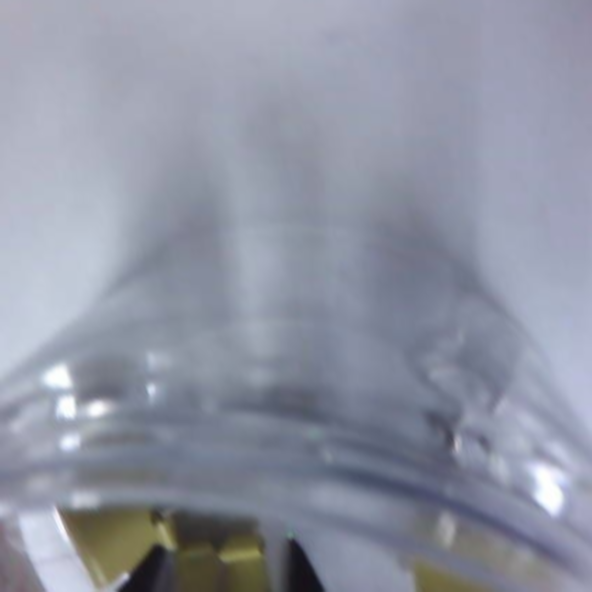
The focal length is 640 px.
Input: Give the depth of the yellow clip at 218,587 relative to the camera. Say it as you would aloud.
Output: eleven centimetres
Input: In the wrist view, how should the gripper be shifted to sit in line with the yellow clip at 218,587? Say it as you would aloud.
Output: zero centimetres left / two centimetres down
